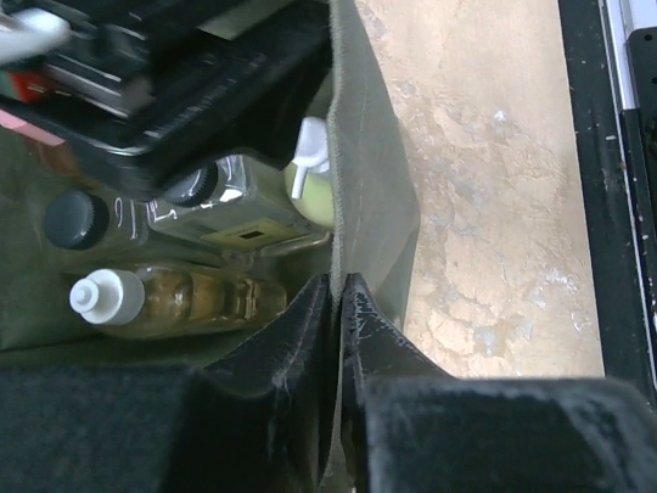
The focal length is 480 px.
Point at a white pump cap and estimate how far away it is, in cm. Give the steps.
Pixel: (107, 297)
Edge pixels: (107, 269), (107, 324)
Span in pixels = 324 - 269 = 55 px
Physical span ≈ 3.0 cm
Distance = focal length · physical span / span in pixels = 480 · 3.0 / 55 = 26.2 cm
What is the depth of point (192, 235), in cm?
31.4
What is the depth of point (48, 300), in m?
0.33
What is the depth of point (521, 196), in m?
0.41
